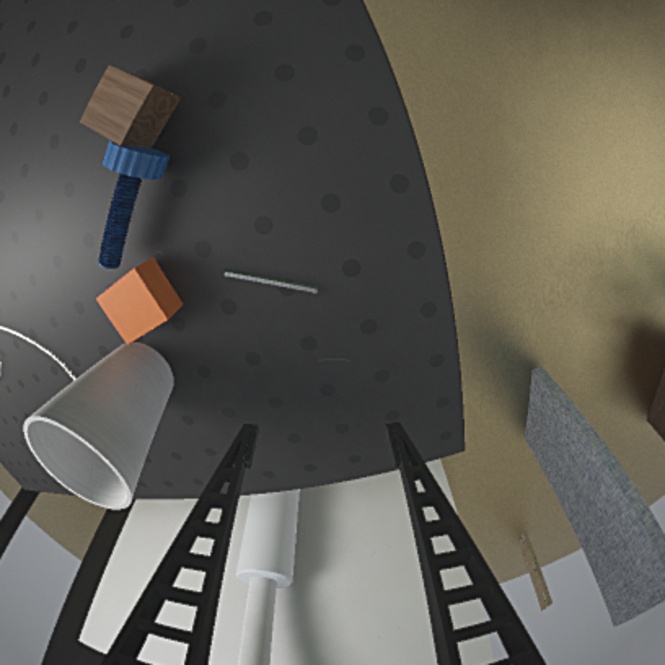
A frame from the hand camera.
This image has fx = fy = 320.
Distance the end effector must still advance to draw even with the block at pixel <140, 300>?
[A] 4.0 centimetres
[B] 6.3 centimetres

[B]

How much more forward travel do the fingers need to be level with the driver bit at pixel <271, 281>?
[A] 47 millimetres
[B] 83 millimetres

[B]

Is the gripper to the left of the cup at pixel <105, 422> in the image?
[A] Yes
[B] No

[B]

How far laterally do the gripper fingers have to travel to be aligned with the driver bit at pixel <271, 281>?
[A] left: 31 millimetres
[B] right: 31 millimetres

[A]

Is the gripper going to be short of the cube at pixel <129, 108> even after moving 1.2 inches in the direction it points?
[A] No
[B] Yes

[B]

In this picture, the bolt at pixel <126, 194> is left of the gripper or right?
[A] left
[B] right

[A]

